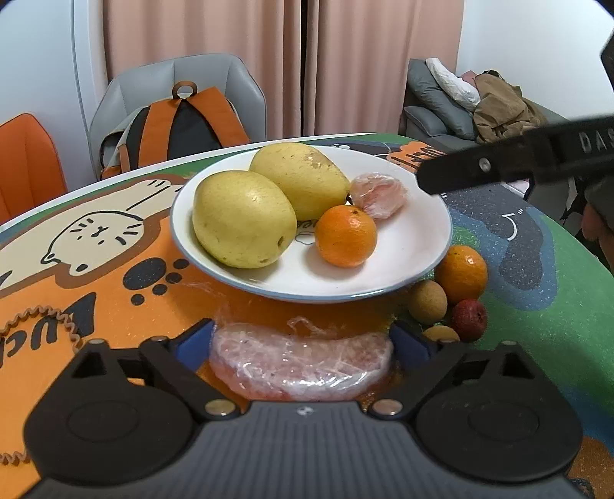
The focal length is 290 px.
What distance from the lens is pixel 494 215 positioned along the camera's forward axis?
27.8 cm

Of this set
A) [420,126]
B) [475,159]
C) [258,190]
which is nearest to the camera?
[475,159]

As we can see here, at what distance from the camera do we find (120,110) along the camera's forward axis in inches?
21.52

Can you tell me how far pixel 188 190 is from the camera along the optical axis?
206mm

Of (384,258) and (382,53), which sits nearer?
(384,258)

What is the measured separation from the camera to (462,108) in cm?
160.6

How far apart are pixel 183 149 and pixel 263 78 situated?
3.353ft

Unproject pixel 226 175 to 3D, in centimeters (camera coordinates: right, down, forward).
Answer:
(-4.7, -4.9, 16.7)

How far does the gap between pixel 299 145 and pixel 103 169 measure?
0.571 metres

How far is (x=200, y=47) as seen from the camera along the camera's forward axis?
1.011 meters

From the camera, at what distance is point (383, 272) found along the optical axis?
0.184 metres

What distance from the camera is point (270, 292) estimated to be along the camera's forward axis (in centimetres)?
12.9

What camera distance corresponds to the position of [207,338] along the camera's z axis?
12.2 centimetres

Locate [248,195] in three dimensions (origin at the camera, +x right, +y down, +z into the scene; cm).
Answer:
(-3.2, -3.5, 15.9)

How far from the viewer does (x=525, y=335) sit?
6.03 inches

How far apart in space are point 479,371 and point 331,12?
1.697 meters

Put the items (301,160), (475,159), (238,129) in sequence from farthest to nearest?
(238,129) → (301,160) → (475,159)

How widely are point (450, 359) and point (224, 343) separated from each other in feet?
0.307

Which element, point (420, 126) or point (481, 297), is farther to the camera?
point (420, 126)

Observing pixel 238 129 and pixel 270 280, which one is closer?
pixel 270 280

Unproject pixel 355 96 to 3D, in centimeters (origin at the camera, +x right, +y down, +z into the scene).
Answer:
(31.5, -98.1, 154.4)

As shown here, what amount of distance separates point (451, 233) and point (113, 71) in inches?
56.72

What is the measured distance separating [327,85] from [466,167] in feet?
5.191
